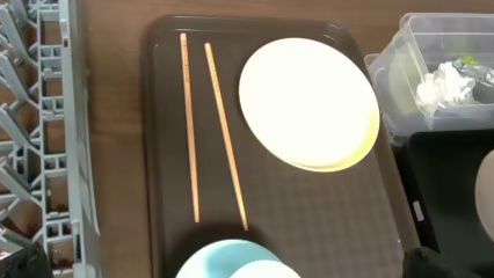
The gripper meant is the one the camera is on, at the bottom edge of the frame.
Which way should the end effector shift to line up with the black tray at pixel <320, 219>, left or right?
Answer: Right
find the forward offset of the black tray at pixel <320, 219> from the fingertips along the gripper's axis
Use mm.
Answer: 271 mm
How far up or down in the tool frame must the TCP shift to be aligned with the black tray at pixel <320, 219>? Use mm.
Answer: 202 mm down
